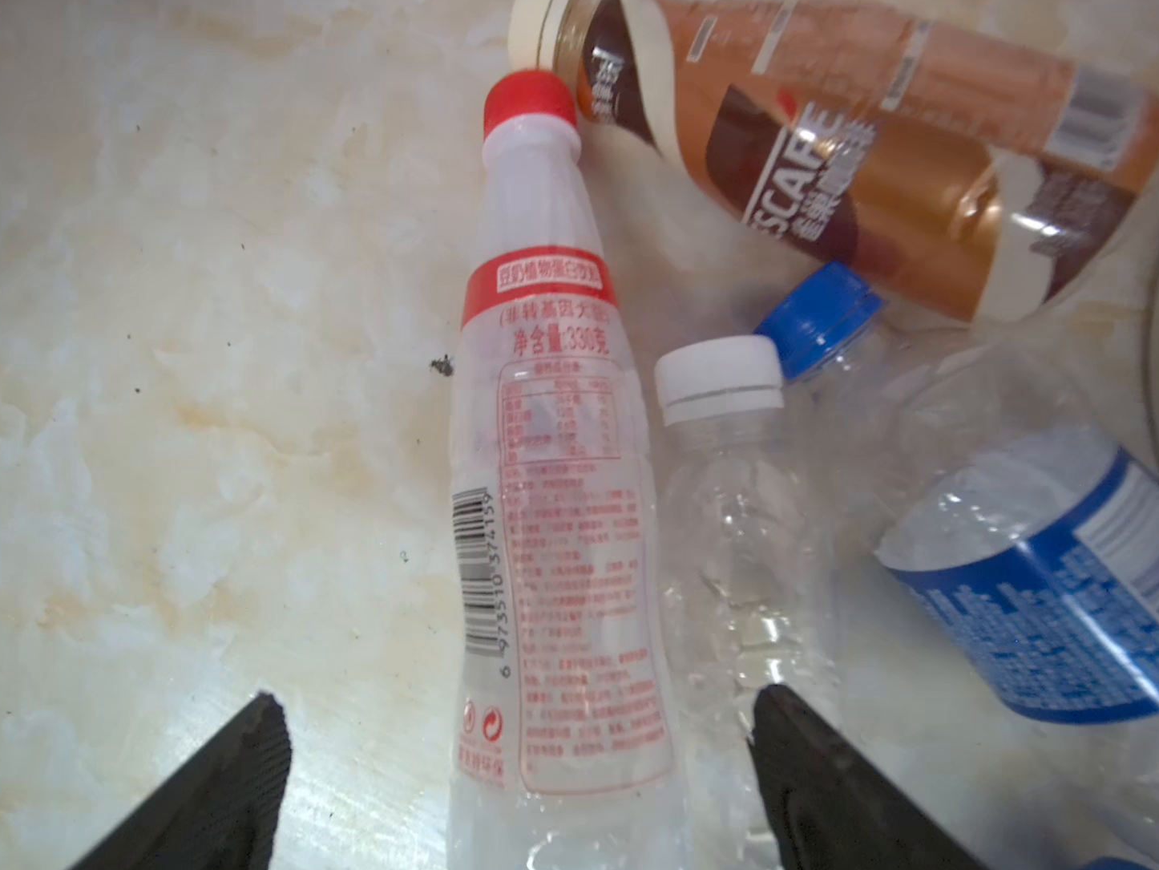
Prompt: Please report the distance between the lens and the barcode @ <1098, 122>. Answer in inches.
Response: From the lens, the barcode @ <1098, 122> is about 4.6 in away.

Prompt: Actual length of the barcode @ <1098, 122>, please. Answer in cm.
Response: Judging from the image, the barcode @ <1098, 122> is about 2.1 cm long.

